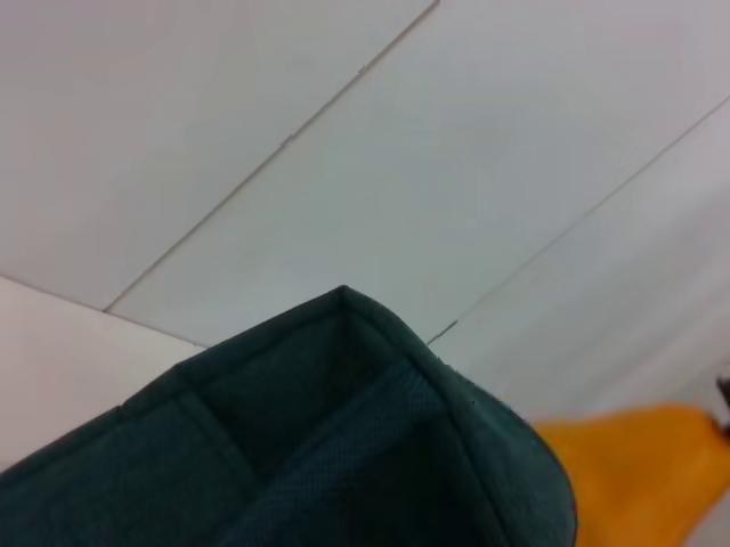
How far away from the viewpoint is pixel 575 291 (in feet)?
2.782

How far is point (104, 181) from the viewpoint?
39.7cm

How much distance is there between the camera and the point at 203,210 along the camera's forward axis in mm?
449

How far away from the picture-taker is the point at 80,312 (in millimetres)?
458

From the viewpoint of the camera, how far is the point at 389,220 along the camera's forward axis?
55.4cm

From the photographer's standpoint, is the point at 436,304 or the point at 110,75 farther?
the point at 436,304

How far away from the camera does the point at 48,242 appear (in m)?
0.410

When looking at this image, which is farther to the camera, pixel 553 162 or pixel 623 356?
pixel 623 356

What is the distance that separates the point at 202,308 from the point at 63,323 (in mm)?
112

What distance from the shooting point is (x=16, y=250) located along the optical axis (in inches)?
15.90

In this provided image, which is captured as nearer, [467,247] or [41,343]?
[41,343]

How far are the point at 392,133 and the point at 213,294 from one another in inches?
6.98

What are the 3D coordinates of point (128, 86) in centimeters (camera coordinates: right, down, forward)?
(-11.8, -9.8, 36.0)

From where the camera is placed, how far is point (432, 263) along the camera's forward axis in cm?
63.6

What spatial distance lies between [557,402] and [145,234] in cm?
90.5

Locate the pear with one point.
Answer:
(639, 467)

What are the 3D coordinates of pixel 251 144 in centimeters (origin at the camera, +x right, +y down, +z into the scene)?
(-6.5, -8.2, 42.7)

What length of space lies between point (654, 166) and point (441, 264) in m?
0.251
